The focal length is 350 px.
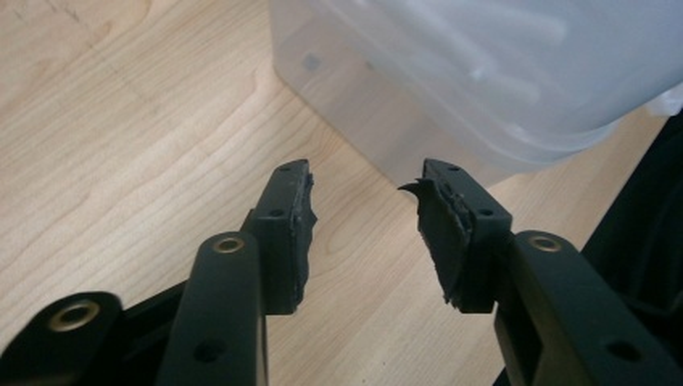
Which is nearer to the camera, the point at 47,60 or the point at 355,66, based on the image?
the point at 355,66

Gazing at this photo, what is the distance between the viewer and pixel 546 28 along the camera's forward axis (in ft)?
0.371

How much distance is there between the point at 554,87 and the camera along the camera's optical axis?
0.122m

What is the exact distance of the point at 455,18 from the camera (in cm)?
12.6

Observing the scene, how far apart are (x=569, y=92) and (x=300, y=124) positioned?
0.165 metres

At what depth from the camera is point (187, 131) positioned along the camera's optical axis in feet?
0.761

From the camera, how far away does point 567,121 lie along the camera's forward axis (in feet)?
0.422

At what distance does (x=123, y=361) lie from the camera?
0.060 metres

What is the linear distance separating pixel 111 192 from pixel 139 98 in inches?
2.60

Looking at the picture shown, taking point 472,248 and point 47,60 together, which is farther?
point 47,60

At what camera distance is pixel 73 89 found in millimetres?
229

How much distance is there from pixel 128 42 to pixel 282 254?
0.245 meters

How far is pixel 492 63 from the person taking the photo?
0.128 metres

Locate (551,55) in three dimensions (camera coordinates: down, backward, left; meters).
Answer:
(-0.046, -0.117, -0.071)

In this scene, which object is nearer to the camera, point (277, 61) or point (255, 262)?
point (255, 262)

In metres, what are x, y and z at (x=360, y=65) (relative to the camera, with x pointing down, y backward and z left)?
(-0.066, -0.178, -0.009)

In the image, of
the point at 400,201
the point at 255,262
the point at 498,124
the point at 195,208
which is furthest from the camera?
the point at 400,201

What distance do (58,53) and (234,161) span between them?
141mm

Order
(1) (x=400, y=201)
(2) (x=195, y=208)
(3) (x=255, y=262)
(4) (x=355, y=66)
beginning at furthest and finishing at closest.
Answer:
(1) (x=400, y=201)
(2) (x=195, y=208)
(4) (x=355, y=66)
(3) (x=255, y=262)

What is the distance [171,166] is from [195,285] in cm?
18.4

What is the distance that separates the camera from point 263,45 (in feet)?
0.850

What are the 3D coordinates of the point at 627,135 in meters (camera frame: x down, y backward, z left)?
(-0.047, -0.285, -0.235)

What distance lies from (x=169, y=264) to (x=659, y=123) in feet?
1.297
